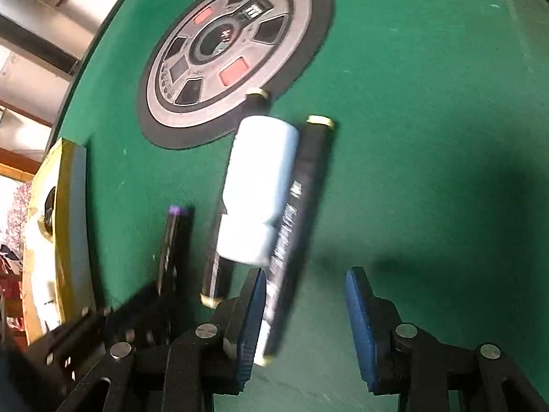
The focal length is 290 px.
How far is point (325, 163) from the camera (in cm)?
16.4
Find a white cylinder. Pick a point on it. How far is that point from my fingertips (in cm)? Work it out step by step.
Where the fingertips would meet: pixel (308, 284), depth: about 12.9 cm
White cylinder: pixel (264, 147), depth: about 14.6 cm
Ahead = object depth - fingertip depth = 14.6 - 12.9 = 1.7 cm
Right of the fingertips: about -2.3 cm
Down from the fingertips: about -6.7 cm
Straight-line distance = sqrt(ahead^2 + right^2 + down^2) = sqrt(1.7^2 + (-2.3)^2 + (-6.7)^2) = 7.3 cm
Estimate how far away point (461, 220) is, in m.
0.132
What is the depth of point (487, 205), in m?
0.128
